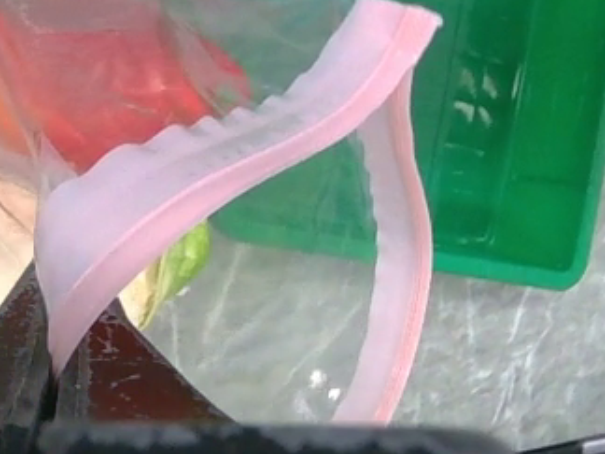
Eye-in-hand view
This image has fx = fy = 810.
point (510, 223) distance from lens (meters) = 0.551
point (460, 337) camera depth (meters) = 0.562
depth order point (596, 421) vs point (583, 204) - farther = point (596, 421)
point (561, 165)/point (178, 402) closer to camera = point (178, 402)
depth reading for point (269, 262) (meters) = 0.475
